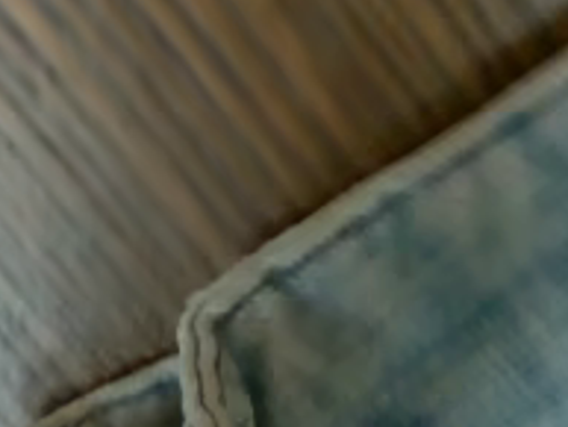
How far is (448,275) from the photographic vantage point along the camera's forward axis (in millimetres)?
100

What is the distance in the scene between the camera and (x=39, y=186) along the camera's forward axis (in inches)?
3.99

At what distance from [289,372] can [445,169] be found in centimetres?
2.6

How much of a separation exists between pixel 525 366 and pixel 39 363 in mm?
53

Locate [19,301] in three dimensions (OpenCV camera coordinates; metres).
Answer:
(-0.030, 0.010, 0.104)

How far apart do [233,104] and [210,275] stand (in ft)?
0.061

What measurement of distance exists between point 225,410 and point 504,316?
0.030 meters

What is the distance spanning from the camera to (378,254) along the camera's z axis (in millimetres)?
100

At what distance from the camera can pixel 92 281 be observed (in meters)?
0.104

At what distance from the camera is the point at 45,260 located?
0.339ft

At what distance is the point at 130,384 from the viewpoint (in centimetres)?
10.6

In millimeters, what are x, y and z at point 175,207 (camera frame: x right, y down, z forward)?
(-12, -1, 102)

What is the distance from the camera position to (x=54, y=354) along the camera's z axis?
0.106 metres

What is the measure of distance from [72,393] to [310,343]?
0.093 ft

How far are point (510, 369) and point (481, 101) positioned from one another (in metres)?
0.028

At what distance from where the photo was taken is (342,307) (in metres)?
0.101

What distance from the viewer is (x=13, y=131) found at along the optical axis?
0.329 ft

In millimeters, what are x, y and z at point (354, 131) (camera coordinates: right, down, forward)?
(7, -8, 100)
